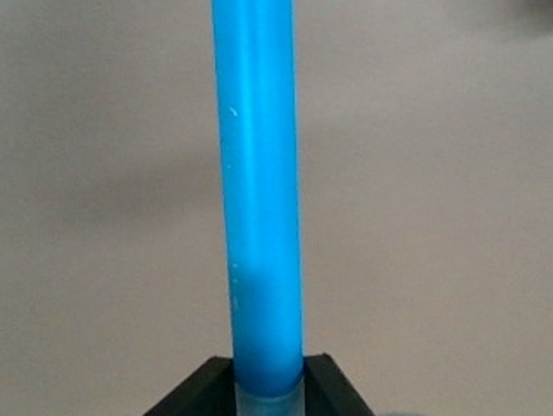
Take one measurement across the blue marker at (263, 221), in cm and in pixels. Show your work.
Real size: about 1.4 cm
Endpoints: (226, 224), (297, 220)
Size in the image = sqrt((297 - 226)^2 + (224 - 220)^2) = 71 px
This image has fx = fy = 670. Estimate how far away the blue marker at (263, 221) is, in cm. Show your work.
Depth = focal length * real size / size in the image = 670 * 1.4 / 71 = 13.2 cm
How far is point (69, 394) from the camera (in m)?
0.41
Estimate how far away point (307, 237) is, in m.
0.38
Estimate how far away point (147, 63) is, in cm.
33.0
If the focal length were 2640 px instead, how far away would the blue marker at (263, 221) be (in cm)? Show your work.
Depth = focal length * real size / size in the image = 2640 * 1.4 / 71 = 52.1 cm
